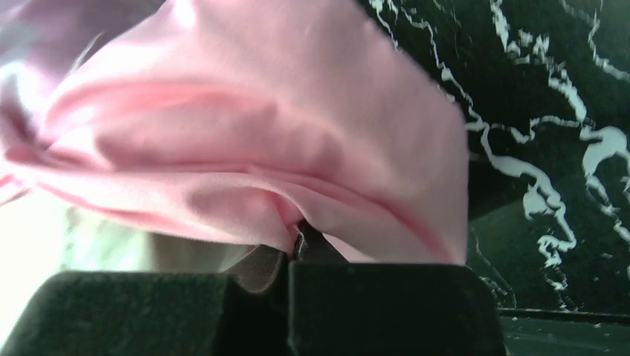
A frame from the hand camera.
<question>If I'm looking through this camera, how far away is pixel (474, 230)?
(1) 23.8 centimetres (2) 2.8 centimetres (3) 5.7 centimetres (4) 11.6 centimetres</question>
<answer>(1) 23.8 centimetres</answer>
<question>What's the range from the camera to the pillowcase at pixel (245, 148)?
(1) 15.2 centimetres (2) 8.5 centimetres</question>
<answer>(1) 15.2 centimetres</answer>
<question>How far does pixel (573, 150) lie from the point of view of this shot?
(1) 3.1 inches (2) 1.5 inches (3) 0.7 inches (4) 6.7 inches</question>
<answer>(4) 6.7 inches</answer>
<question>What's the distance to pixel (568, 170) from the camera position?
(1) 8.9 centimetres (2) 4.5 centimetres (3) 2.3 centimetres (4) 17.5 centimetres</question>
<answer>(4) 17.5 centimetres</answer>
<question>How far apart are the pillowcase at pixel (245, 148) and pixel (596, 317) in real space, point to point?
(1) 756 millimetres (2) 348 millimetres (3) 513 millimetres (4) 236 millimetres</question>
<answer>(4) 236 millimetres</answer>
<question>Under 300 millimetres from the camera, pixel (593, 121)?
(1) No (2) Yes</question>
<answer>(2) Yes</answer>
